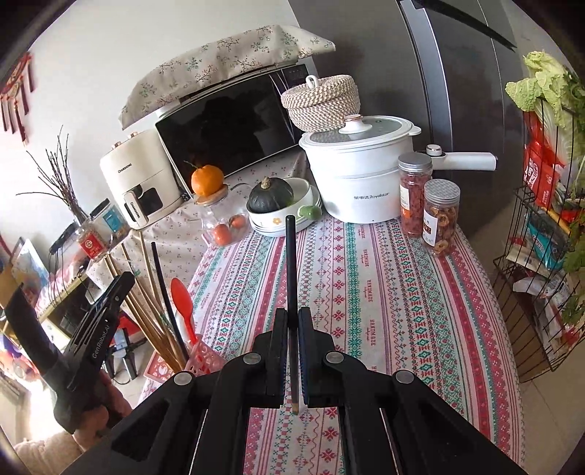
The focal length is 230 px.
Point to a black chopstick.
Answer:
(163, 288)

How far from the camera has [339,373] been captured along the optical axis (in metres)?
0.07

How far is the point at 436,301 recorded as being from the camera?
27.2cm

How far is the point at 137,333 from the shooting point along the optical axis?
2.779 ft

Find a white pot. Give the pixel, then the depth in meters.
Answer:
(360,175), 0.350 meters

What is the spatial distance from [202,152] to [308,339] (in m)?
0.59

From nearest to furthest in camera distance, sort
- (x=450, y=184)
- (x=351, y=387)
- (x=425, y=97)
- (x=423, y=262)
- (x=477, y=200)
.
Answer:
(x=351, y=387) < (x=450, y=184) < (x=423, y=262) < (x=425, y=97) < (x=477, y=200)

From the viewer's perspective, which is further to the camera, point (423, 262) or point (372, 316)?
point (423, 262)

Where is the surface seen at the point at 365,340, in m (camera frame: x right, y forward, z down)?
(0.095, 0.275, 0.111)

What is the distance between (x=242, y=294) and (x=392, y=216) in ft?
1.05

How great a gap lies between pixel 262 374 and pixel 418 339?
255mm

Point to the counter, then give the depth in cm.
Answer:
[365,292], 33.0 cm

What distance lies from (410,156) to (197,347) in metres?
0.41

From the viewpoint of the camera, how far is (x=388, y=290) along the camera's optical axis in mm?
318

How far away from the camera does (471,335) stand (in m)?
0.21

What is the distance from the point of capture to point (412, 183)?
30.5cm

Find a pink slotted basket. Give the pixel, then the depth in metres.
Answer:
(203, 359), 0.235 metres

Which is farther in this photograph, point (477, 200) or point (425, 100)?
point (477, 200)

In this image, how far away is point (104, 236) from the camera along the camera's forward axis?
58.2 centimetres

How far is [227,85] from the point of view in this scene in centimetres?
43.6

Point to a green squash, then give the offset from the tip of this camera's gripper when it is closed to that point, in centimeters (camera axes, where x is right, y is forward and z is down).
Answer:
[270,195], offset (-4.9, 32.2, -16.4)

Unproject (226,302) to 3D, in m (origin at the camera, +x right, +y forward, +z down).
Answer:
(-0.126, 0.401, 0.085)

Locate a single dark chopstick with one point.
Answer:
[291, 270]
